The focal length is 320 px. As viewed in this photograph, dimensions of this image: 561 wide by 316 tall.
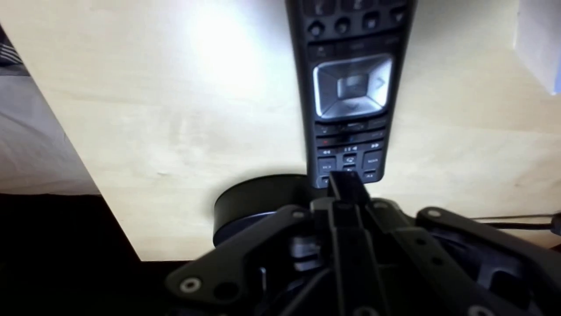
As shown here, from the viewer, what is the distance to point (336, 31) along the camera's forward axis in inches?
4.51

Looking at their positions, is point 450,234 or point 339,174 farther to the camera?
point 339,174

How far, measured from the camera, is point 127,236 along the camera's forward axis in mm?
322

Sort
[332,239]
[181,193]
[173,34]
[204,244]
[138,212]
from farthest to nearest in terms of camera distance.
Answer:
[204,244], [138,212], [181,193], [173,34], [332,239]

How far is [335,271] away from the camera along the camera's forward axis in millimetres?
84

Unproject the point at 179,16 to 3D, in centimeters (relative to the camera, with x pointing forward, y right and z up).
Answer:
(13.8, -4.4, 6.1)

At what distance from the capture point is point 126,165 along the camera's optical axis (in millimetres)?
224

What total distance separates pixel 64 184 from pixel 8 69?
1.069ft

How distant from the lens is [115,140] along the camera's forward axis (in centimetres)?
20.2

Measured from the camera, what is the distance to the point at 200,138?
204 millimetres

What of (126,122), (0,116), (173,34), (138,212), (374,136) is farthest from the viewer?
(0,116)

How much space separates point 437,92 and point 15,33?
0.21 meters

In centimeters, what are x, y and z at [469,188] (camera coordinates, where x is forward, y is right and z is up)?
(27.3, 15.9, -2.5)

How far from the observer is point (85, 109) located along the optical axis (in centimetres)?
17.9

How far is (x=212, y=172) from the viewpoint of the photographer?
23.5cm

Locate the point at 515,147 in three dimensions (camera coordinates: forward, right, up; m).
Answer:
(0.227, 0.165, 0.008)

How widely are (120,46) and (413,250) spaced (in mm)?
148

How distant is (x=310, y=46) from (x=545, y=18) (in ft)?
0.31

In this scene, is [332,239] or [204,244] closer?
[332,239]

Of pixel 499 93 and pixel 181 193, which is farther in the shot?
pixel 181 193

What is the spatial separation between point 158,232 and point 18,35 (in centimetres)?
21.5

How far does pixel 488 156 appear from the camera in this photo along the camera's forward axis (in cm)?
23.5

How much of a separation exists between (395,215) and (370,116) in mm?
54
